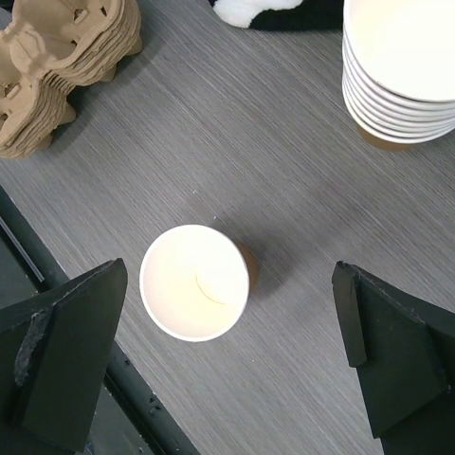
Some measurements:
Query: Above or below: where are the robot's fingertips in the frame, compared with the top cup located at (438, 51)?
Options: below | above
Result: below
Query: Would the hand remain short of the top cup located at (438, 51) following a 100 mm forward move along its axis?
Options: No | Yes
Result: No
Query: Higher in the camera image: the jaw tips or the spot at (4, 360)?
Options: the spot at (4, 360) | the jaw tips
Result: the jaw tips
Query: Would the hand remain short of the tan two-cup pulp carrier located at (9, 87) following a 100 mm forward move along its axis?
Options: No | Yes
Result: Yes
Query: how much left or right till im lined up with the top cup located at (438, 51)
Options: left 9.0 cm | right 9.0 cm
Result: right 9.0 cm
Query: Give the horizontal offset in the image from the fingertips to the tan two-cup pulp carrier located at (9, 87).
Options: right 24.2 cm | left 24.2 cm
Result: left 24.2 cm
